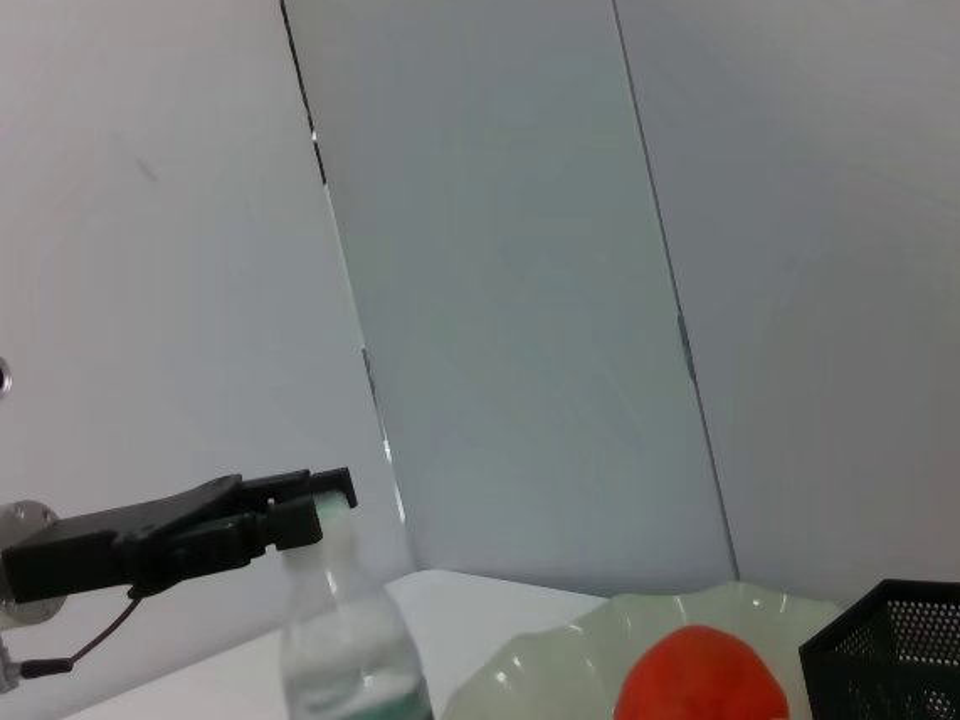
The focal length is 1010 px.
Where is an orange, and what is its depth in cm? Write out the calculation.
Location: (700, 673)
Opposite edges: (629, 672), (770, 672)
Apparent size = 770 - 629 = 141 px
Physical size: about 6.9 cm
Depth = focal length * physical size / apparent size = 1010 * 6.9 / 141 = 49.4 cm
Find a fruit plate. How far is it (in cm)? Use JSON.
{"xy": [562, 673], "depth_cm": 58.5}
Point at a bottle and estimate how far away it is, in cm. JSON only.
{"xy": [348, 653], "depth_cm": 44.9}
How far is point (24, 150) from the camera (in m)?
0.841
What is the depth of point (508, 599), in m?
0.861
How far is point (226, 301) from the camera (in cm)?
93.7
